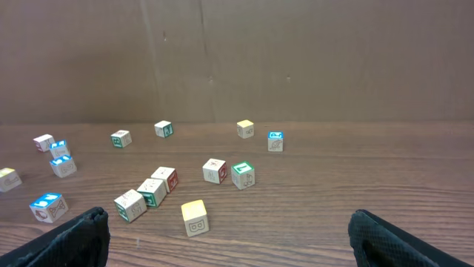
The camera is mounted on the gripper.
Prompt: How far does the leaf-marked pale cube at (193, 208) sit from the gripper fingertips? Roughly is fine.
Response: 24 centimeters

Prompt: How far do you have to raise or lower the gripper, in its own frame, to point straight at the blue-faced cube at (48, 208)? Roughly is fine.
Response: 17 centimeters down

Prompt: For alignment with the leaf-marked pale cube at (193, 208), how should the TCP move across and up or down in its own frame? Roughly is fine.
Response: 6 centimeters to the left / 15 centimeters down

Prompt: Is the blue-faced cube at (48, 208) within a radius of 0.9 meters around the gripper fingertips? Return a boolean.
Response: True

